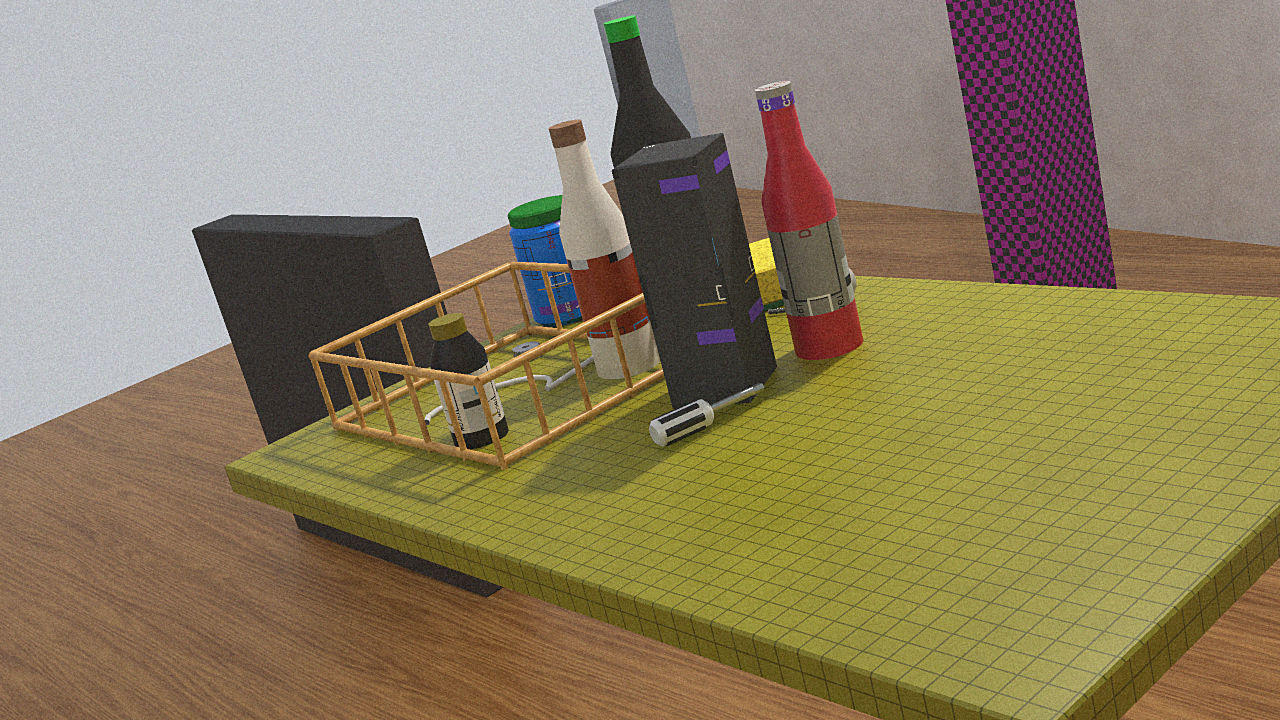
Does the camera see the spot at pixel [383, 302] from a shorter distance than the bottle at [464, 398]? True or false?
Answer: False
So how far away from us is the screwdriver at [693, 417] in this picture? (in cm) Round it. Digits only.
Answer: 112
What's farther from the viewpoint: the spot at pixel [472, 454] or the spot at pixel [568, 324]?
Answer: spot at pixel [568, 324]
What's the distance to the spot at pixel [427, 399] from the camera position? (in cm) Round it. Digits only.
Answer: 138
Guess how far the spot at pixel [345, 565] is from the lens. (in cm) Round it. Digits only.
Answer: 346
